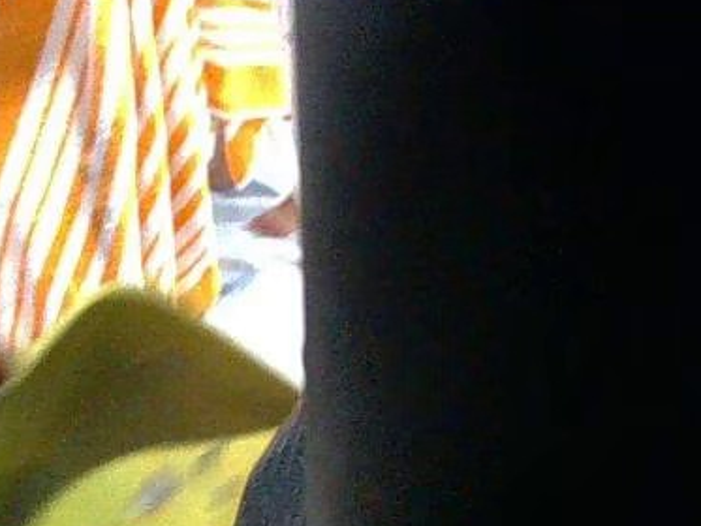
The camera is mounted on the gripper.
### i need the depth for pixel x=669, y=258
0.057m

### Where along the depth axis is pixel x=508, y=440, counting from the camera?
0.062m

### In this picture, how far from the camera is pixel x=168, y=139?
0.853m

